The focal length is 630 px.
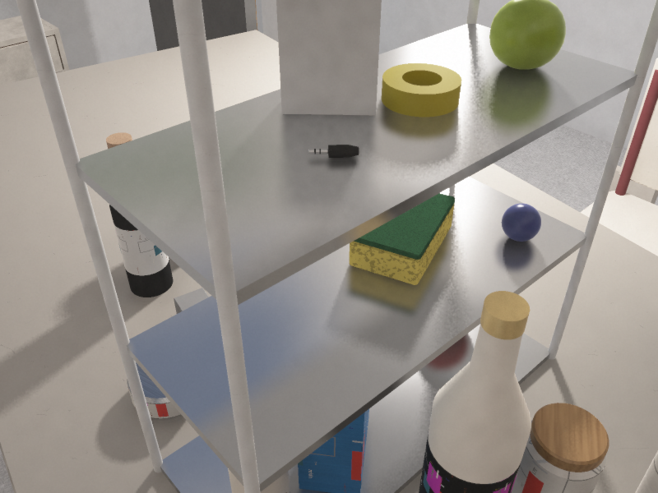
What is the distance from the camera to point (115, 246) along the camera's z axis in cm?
96.7

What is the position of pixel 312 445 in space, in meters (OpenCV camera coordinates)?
(-0.012, 0.148, 0.466)

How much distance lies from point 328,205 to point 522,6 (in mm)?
278

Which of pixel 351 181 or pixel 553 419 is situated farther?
pixel 553 419

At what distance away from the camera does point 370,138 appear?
0.463 m

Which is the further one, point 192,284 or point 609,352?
point 192,284

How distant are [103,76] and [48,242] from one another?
0.660 m

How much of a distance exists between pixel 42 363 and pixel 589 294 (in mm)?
730

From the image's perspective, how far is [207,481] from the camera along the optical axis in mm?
639

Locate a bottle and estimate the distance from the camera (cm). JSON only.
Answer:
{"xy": [481, 410], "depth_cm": 45.3}

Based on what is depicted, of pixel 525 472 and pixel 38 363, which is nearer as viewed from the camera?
pixel 525 472

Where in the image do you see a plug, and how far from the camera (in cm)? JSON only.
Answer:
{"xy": [337, 150], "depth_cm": 43.4}

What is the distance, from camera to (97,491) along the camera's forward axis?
2.100ft

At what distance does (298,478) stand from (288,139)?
347 millimetres

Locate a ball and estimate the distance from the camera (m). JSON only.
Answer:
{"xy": [521, 222], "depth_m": 0.636}

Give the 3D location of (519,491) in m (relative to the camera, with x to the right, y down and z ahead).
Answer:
(0.181, 0.234, 0.598)

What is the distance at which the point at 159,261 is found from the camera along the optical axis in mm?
850

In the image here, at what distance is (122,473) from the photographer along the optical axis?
656 millimetres

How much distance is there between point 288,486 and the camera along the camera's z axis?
0.586m

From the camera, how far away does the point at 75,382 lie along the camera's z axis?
75.3cm
